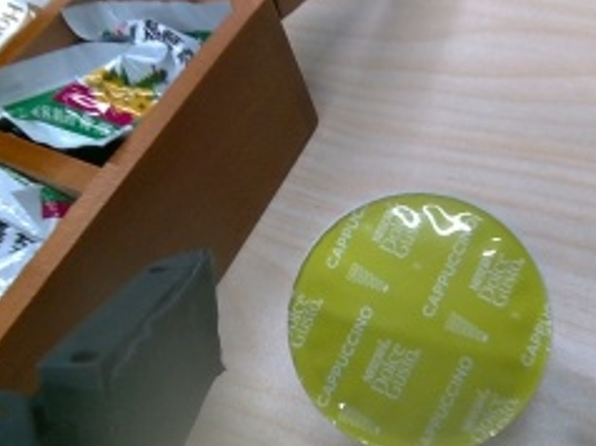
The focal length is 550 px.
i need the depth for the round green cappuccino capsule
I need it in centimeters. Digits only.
10.8

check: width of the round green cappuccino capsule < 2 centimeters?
no

